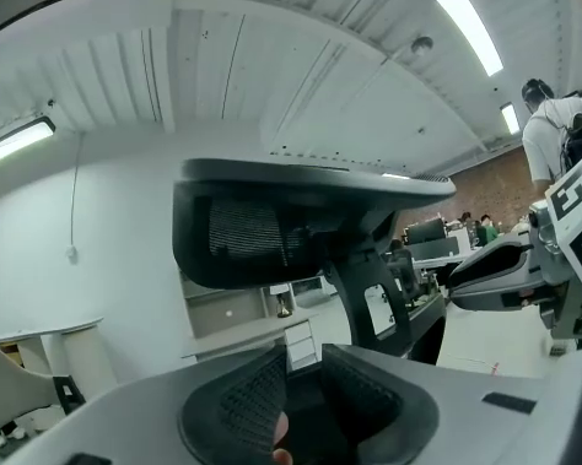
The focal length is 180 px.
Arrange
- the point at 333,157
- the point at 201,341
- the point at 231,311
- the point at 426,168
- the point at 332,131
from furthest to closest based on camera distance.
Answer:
1. the point at 426,168
2. the point at 333,157
3. the point at 332,131
4. the point at 231,311
5. the point at 201,341

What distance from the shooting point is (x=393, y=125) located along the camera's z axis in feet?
8.439

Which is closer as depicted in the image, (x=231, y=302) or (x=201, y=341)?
(x=201, y=341)

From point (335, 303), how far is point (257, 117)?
3807 millimetres

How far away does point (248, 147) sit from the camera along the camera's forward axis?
6.518ft

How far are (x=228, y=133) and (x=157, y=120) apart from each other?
2.575 ft

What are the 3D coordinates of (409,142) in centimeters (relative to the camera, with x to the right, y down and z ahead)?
(223.8, -181.4, 307.2)

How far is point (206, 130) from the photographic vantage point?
1.850 metres

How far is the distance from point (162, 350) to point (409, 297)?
265.3 centimetres

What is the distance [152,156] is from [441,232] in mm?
3509

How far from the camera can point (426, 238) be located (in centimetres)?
229.3

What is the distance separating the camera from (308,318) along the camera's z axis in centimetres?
130.0

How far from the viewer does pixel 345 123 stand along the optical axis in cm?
246.6

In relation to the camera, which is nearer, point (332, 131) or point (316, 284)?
point (332, 131)

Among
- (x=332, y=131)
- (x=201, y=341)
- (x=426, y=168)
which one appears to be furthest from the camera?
(x=426, y=168)

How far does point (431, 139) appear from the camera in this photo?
9.663 ft

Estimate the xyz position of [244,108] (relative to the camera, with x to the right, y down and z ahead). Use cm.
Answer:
(-53.0, -140.2, 192.4)

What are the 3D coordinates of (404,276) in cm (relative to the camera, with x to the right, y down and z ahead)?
(142.5, 53.1, 202.7)

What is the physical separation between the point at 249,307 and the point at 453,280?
1.591m

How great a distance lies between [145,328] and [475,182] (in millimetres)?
6828

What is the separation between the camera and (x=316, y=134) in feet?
8.654

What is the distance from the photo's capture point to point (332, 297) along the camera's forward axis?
4.626 m
